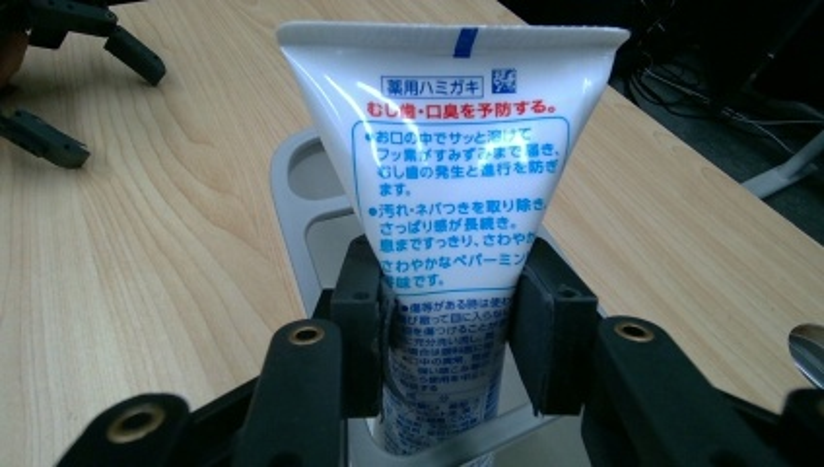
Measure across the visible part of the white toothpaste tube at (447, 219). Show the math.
True size ≈ 8.5 cm
Opposite edges: (443, 439), (452, 27)
Apparent size = √((452 − 443)² + (439 − 27)²) = 412 px
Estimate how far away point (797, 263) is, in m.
0.29
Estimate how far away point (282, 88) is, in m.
0.34
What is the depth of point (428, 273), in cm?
8.3
